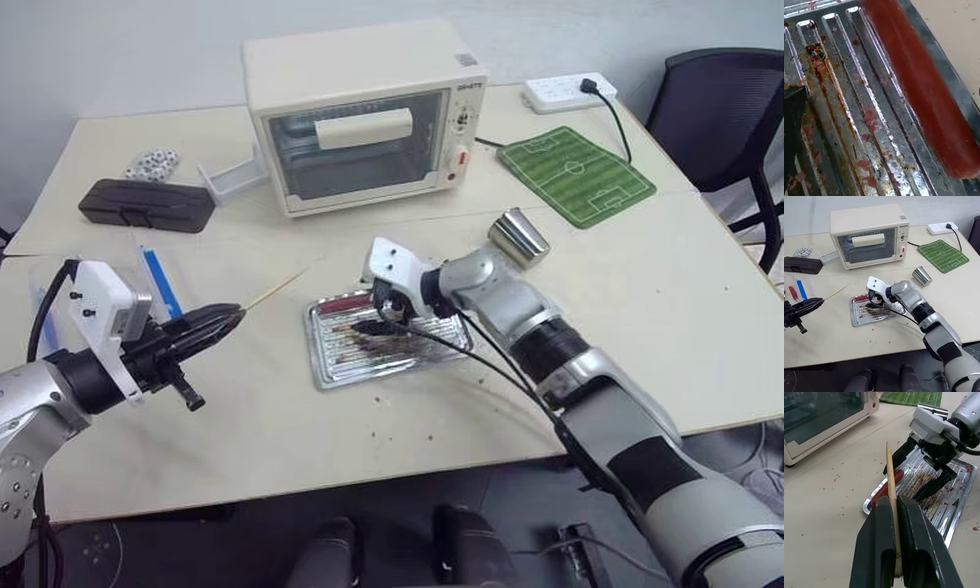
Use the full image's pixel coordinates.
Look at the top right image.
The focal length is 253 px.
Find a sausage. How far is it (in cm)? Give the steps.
Position in the image: (917, 82)
Endpoints: (898, 83), (934, 63)
Size in pixels = √((934 - 898)² + (83 - 63)²) = 41 px
Real size ≈ 1.8 cm
Distance from the camera = focal length · real size / size in pixels = 253 · 1.8 / 41 = 11.1 cm
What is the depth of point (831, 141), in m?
0.10
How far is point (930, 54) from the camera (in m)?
0.12
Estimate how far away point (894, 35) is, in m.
0.12
